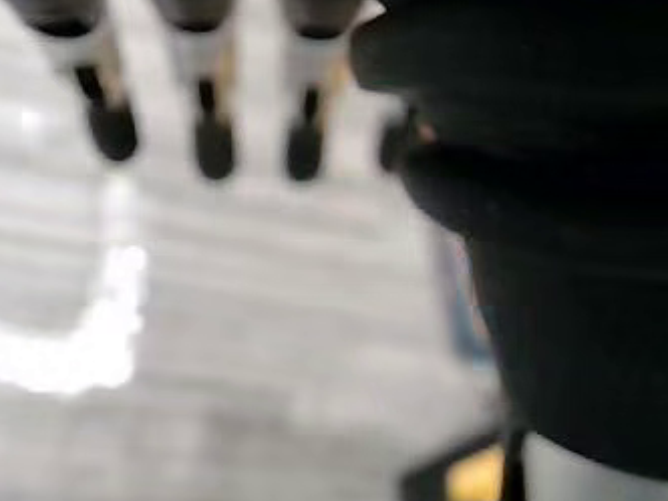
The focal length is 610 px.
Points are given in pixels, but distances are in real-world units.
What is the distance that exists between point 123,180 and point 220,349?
0.23m

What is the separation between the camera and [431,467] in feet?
2.01

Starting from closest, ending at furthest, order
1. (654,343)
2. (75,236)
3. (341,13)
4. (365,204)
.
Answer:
(654,343) < (341,13) < (75,236) < (365,204)

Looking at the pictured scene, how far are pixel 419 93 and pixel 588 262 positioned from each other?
2.5 cm

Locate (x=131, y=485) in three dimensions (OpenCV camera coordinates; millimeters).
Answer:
(-175, 206, 497)

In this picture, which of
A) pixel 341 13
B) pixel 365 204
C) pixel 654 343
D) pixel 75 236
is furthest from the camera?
pixel 365 204

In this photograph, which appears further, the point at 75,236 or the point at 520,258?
the point at 75,236

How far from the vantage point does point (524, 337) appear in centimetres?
6.9

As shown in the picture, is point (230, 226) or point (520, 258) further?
point (230, 226)

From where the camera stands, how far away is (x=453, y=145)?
7.0 cm

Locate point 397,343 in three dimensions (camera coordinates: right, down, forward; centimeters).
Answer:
(6.7, 10.2, 67.7)

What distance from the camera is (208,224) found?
67.0cm

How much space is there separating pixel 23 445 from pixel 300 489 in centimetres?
25.3

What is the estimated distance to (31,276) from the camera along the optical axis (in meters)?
0.56

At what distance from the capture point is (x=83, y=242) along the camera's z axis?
1.974ft

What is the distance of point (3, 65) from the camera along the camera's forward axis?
67.9 cm

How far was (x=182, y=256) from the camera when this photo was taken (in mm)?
636

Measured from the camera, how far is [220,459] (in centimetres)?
53.9

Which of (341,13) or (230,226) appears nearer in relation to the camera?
(341,13)

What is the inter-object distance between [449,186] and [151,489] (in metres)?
0.51

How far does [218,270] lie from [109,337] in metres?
0.14

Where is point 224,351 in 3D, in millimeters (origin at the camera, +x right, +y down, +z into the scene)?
(-110, 102, 597)

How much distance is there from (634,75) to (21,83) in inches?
29.72
